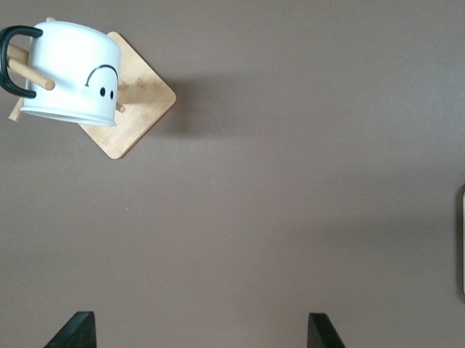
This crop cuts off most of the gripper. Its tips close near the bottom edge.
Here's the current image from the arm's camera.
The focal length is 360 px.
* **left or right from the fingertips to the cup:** Left
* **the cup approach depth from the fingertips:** 186 mm
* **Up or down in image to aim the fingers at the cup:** Up
